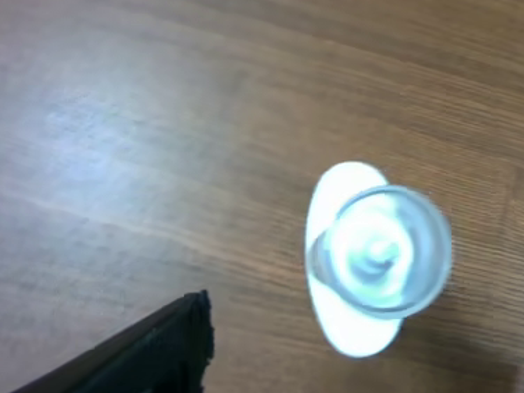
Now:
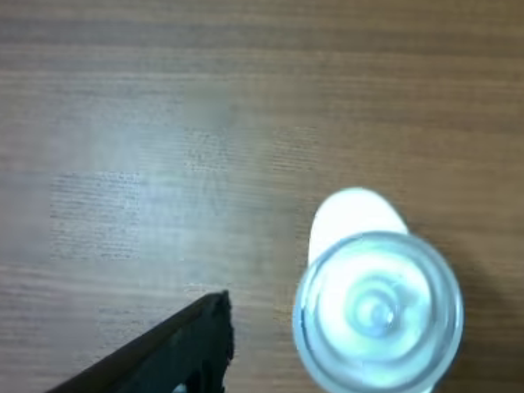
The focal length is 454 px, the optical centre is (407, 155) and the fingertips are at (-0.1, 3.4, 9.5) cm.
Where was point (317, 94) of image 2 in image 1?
[318, 78]
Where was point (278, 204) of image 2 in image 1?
[262, 169]
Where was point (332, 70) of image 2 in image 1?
[336, 60]
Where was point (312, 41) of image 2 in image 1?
[324, 29]
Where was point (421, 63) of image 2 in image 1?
[417, 72]
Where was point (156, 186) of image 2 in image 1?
[150, 128]
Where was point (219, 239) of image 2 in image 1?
[201, 189]
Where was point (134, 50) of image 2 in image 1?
out of view
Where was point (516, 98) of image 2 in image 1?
[492, 122]
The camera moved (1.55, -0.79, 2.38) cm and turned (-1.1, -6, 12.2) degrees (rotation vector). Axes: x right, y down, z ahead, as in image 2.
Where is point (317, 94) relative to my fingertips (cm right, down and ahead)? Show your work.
Same point in image 1: (318, 78)
Lens distortion: small
Without the rotation = (318, 78) rotated by (1.1, 6, -12.2) degrees = (351, 86)
Disparity in x = 351 - 317 = 34 px
Pixels from centre = 351 - 407 = -56 px
Depth = (focal length * move right - pixels from centre * move ahead) / disparity = (454 * 1.55 - (-56) * 2.38) / 34 = (703.7 - (-133.28)) / 34 = 836.98 / 34 = 24.6 cm
Right of the camera = (x - centre x) * depth / focal length = (317 - 407) * 24.6 / 454 = -4.9 cm
Down from the camera = (y - centre y) * depth / focal length = (94 - 155) * 24.6 / 454 = -3.3 cm
Offset = (right, down, depth) - fingertips = (-4.9, -3.3, 24.6) - (-0.1, 3.4, 9.5) = (-4.8, -6.7, 15.1) cm
Between the fingers? no
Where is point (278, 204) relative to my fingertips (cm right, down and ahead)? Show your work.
Same point in image 1: (262, 169)
Lens distortion: small
Without the rotation = (262, 169) rotated by (1.1, 6, -12.2) degrees = (318, 185)
Disparity in x = 318 - 278 = 40 px
Pixels from centre = 318 - 407 = -89 px
Depth = (focal length * move right - pixels from centre * move ahead) / disparity = (454 * 1.55 - (-89) * 2.38) / 40 = (703.7 - (-211.82)) / 40 = 915.52 / 40 = 22.9 cm
Right of the camera = (x - centre x) * depth / focal length = (278 - 407) * 22.9 / 454 = -6.5 cm
Down from the camera = (y - centre y) * depth / focal length = (204 - 155) * 22.9 / 454 = 2.5 cm
Offset = (right, down, depth) - fingertips = (-6.5, 2.5, 22.9) - (-0.1, 3.4, 9.5) = (-6.4, -0.9, 13.4) cm
Between the fingers? no
